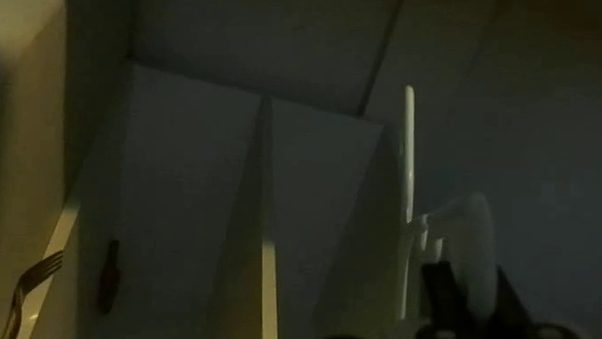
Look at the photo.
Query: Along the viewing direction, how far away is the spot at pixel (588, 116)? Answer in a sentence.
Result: Its depth is about 1.032 meters.
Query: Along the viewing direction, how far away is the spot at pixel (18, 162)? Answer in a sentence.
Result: Its depth is about 0.416 meters.
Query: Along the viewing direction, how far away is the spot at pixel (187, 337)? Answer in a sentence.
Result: Its depth is about 1.062 meters.
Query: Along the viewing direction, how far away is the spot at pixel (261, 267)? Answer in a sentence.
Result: Its depth is about 0.626 meters.
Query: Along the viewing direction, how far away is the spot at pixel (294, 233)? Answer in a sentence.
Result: Its depth is about 1.064 meters.
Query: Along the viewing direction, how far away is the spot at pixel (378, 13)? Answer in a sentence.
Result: Its depth is about 0.927 meters.
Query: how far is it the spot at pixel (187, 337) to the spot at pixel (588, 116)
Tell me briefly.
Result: Looks like 0.737 meters.
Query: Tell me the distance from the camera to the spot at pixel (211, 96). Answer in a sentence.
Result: It's 0.949 meters away.
